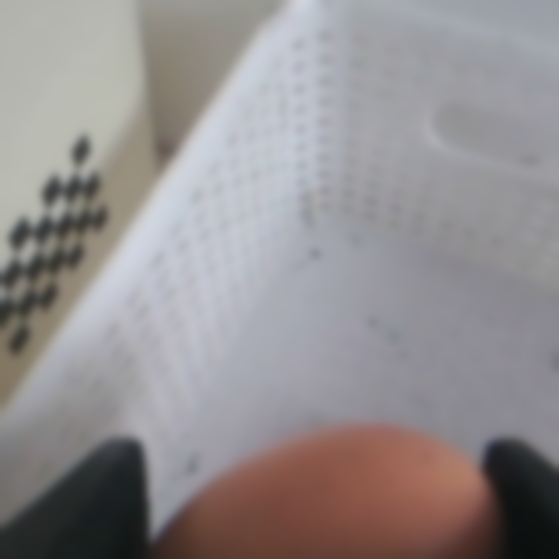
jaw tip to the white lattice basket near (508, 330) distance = 13.9 cm
